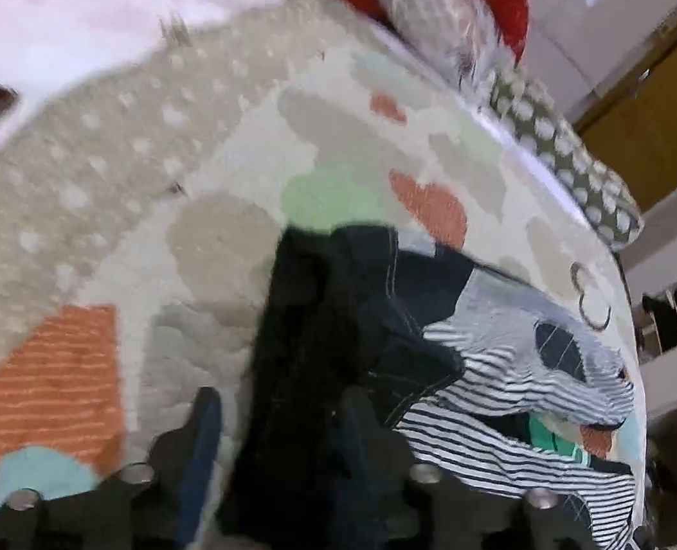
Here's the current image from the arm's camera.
For this image, determine the depth of the beige bedspread near <41, 222>. Answer in cm. Leave out the unit.
Answer: 15.4
For this image, determine the depth of the spot at <494, 226>. Answer in cm. Leave out the unit.
Answer: 40.3
For this image, determine the depth of the dark waistband near <323, 351>. Answer in cm. Leave out the unit.
Answer: 16.8
For this image, determine the depth of the pants near <497, 415>. Answer in cm. Leave out the unit.
Answer: 23.8
For this image, determine the depth of the spot at <562, 441>. Answer in cm. Leave out the unit.
Answer: 29.2
For this image, determine the depth of the spot at <388, 268>. Answer in cm. Leave out the unit.
Answer: 24.2
When you look at this photo, can you tell me which of the two, the spot at <64, 154> or the spot at <498, 123>, is positioned farther away from the camera that took it?
Answer: spot at <498, 123>
In three-dimensional space, how far apart are the dotted pillow near <569, 164> and the beige bedspread near <41, 222>? Answer in cm. Leave out the unit.
Answer: 77.9
